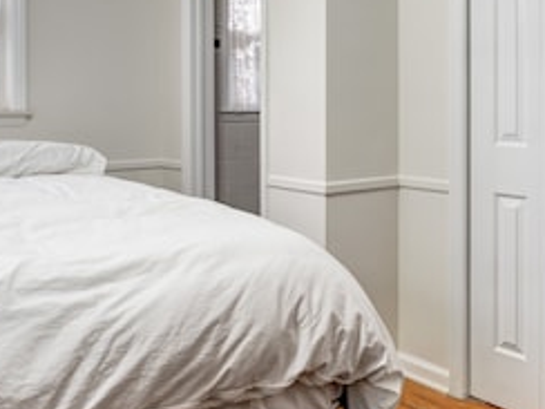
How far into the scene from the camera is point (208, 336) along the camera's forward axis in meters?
1.35

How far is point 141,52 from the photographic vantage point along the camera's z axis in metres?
3.65

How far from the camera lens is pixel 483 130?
8.30 ft

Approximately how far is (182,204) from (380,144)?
3.66ft

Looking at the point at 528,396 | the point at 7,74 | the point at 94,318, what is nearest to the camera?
the point at 94,318

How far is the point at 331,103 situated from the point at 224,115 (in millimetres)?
1281

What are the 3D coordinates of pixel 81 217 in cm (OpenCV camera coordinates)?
(-50, 3, 182)

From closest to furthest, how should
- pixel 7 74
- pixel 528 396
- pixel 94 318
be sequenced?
pixel 94 318 < pixel 528 396 < pixel 7 74

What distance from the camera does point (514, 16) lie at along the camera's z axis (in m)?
2.36

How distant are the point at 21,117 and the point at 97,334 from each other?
232cm

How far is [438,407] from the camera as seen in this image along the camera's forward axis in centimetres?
266

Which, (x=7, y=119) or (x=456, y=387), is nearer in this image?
(x=456, y=387)

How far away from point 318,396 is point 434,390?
1425mm

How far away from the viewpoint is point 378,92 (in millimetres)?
2780

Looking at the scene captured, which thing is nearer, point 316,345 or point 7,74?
point 316,345

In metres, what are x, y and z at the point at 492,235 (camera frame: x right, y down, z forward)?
(0.87, 0.12, 2.56)

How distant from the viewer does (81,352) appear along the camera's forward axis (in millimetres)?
1239

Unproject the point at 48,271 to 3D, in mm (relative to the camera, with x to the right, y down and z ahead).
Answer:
(-418, 118, 1306)

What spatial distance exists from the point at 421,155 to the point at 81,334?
6.14 feet

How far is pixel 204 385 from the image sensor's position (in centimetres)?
135

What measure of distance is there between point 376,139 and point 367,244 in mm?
451

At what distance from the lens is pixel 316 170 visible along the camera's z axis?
8.92ft
